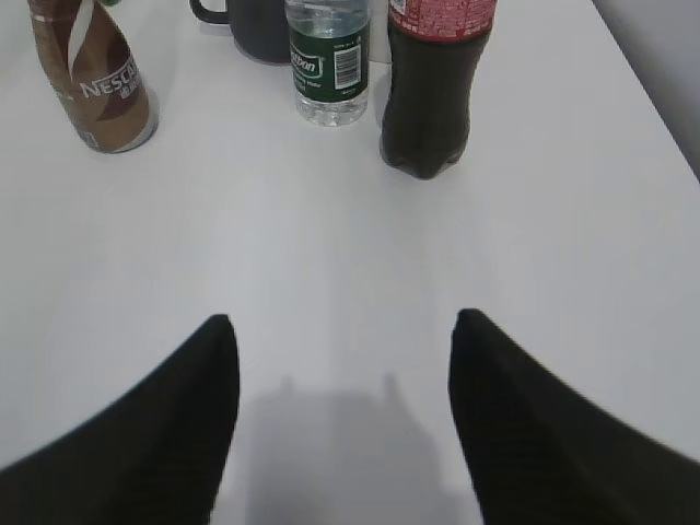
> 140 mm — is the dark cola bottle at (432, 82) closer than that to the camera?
No
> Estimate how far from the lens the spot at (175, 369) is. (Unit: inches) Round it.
4 in
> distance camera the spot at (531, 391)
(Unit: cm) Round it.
9 cm
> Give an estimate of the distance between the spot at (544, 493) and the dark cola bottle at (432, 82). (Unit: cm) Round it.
27 cm
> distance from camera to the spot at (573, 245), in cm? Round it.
34 cm
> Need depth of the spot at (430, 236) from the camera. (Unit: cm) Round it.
35 cm
